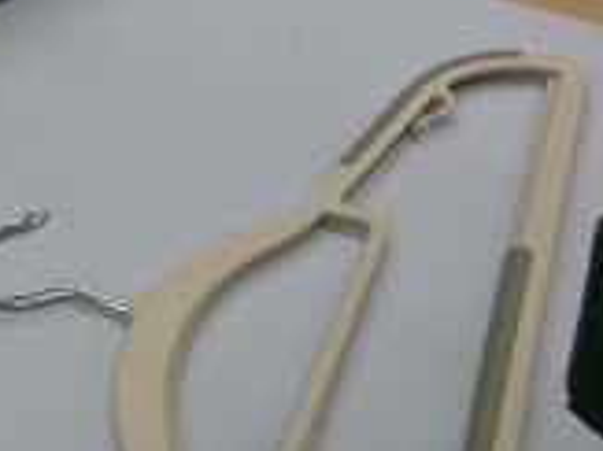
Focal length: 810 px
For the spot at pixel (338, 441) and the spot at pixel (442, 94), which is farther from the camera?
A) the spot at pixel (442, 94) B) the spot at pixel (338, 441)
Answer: A
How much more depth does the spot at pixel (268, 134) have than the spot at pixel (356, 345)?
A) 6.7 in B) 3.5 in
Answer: B
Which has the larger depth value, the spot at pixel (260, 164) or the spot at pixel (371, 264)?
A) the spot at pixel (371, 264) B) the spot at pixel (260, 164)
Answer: B
